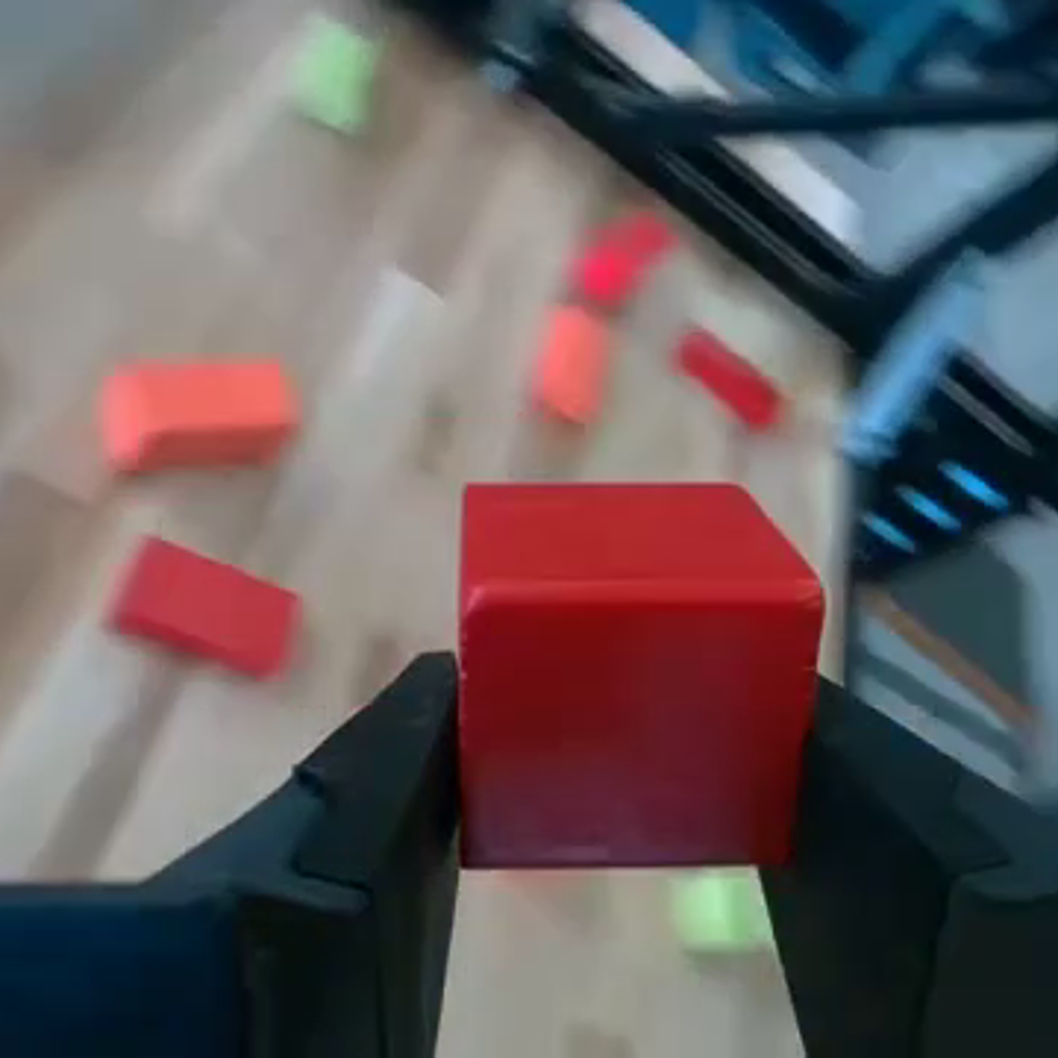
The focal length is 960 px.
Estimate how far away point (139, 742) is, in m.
0.314
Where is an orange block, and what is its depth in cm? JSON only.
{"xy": [192, 412], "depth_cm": 33.9}
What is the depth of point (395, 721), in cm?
8.6
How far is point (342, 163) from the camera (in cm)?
47.8
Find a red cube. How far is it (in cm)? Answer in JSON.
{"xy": [642, 589], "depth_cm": 8.1}
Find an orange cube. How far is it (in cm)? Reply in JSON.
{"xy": [577, 342], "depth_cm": 50.8}
